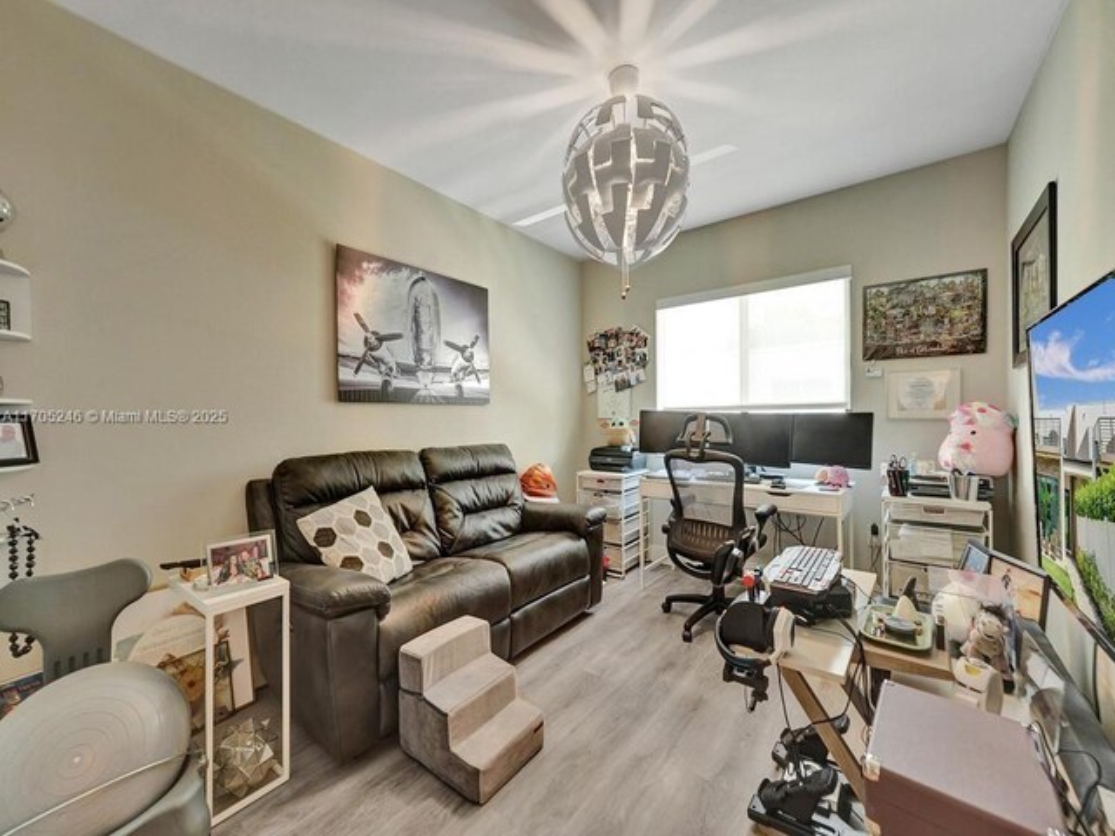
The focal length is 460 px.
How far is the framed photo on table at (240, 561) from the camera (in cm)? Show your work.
Edges: (205, 559), (275, 559)
Physical size ≈ 24.5 cm
Size in the image = 275 - 205 = 70 px
Distance from the camera = focal length × physical size / size in the image = 460 × 24.5 / 70 = 161.0 cm
